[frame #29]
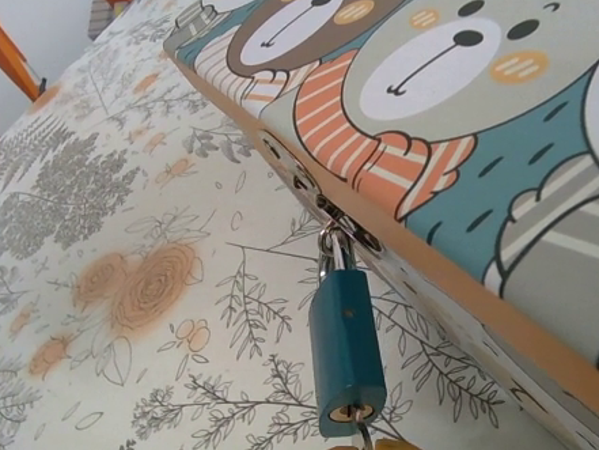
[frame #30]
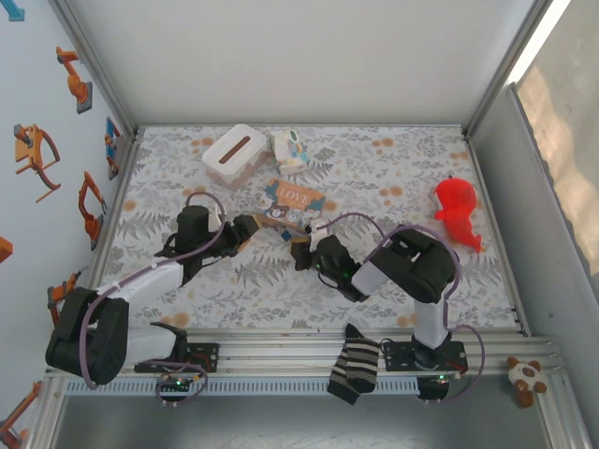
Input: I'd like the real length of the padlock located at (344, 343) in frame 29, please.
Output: about 1.7 inches
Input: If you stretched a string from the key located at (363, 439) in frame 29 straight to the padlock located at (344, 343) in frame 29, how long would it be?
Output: about 0.7 inches
